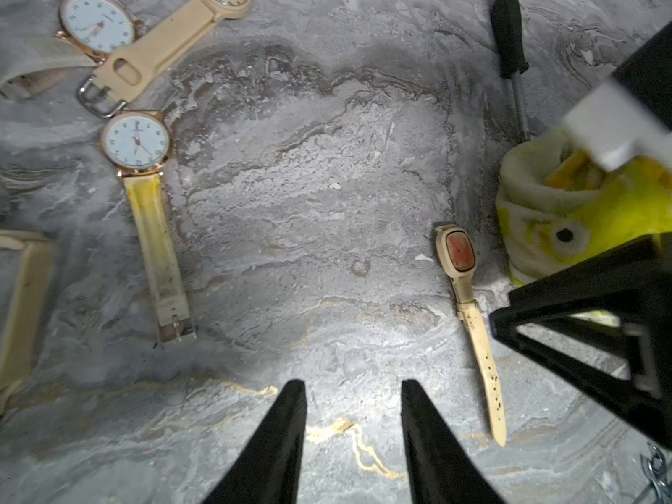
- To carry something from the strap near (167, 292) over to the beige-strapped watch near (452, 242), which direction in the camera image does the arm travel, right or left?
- right
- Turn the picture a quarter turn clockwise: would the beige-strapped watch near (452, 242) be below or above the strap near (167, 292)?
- below
